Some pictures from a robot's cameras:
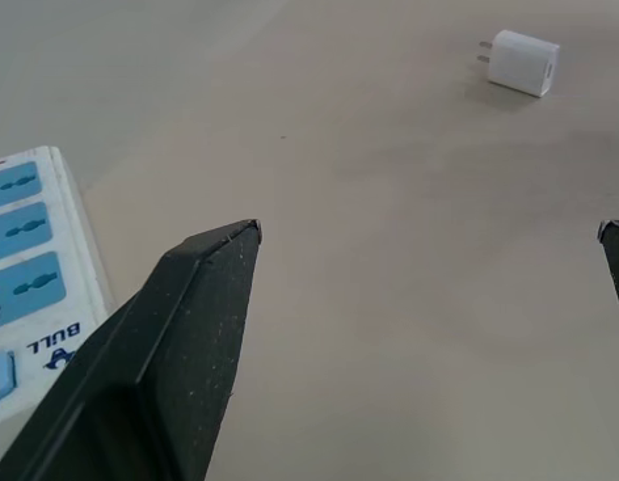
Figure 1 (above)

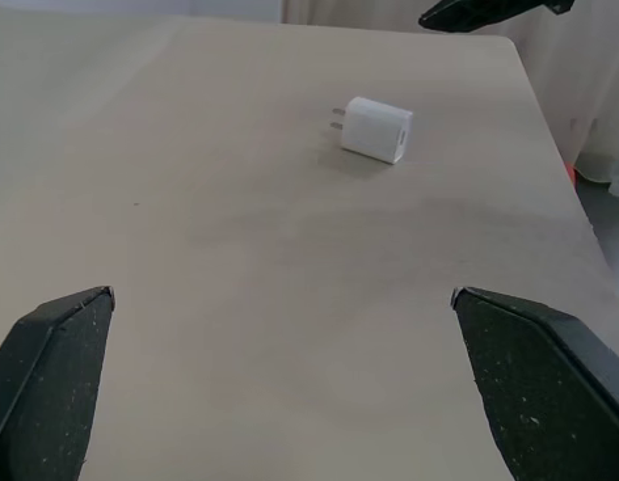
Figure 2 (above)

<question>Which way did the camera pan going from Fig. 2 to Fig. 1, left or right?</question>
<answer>Left</answer>
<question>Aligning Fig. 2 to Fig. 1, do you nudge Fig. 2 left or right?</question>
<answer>Right</answer>
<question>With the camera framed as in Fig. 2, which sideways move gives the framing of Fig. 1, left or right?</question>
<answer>Left</answer>
